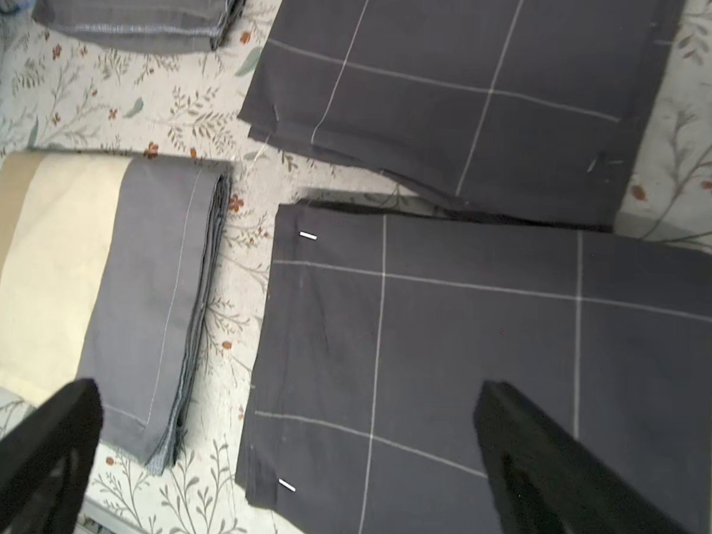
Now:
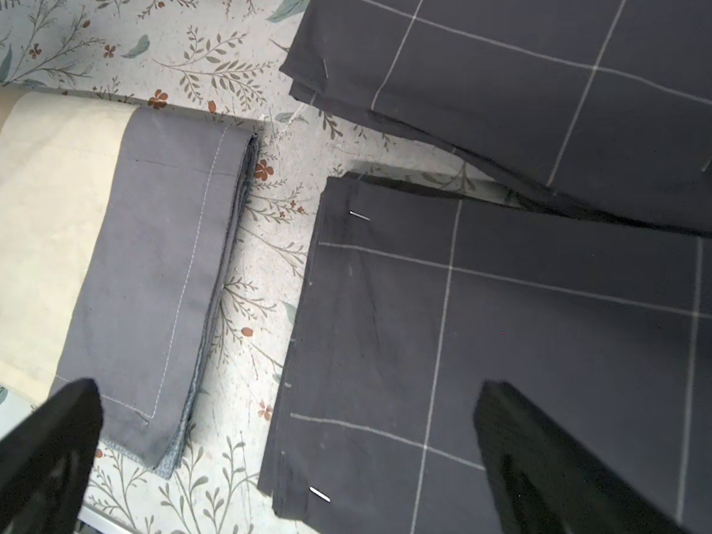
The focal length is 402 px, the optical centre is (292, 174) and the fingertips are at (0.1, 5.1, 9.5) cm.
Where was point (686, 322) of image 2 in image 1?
[572, 306]
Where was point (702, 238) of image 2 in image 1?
[584, 231]
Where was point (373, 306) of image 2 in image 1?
[321, 313]
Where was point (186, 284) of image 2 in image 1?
[171, 305]
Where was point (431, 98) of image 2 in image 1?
[359, 129]
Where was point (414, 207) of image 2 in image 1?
[350, 224]
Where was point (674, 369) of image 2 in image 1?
[565, 348]
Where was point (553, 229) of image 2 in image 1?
[462, 234]
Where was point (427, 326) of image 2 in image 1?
[367, 327]
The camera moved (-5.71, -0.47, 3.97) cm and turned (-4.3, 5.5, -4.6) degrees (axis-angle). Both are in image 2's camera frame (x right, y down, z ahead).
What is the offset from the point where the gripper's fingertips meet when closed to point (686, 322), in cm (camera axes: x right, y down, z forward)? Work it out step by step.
Match in image 1: (572, 306)
Lens distortion: small
Without the rotation = (572, 306) rotated by (4.3, -5.5, 4.6) degrees = (504, 286)
Disparity in x = 504 − 686 = -182 px
Pixels from centre = 504 − 292 = 212 px
Depth = (focal length × move right − pixels from centre × move ahead) ÷ disparity = (402 × (-5.71) − 212 × 3.97) ÷ (-182) = (-2295.42 − 841.64) ÷ (-182) = -3137.06 ÷ (-182) = 17.2 cm
Right of the camera ≈ 16.9 cm
Down from the camera ≈ 6.0 cm
Offset = (right, down, depth) − fingertips = (16.9, 6.0, 17.2) − (0.1, 5.1, 9.5) = (16.8, 0.9, 7.7) cm
Between the fingers? no
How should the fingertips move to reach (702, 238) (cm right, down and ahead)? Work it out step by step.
Match in image 1: (584, 231)
Lens distortion: small
Without the rotation = (584, 231) rotated by (4.3, -5.5, 4.6) degrees = (523, 218)
Disparity in x = 523 − 702 = -179 px
Pixels from centre = 523 − 292 = 231 px
Depth = (focal length × move right − pixels from centre × move ahead) ÷ disparity = (402 × (-5.71) − 231 × 3.97) ÷ (-179) = (-2295.42 − 917.07) ÷ (-179) = -3212.49 ÷ (-179) = 17.9 cm
Right of the camera ≈ 18.4 cm
Down from the camera ≈ 2.7 cm
Offset = (right, down, depth) − fingertips = (18.4, 2.7, 17.9) − (0.1, 5.1, 9.5) = (18.3, -2.4, 8.4) cm
Between the fingers? no
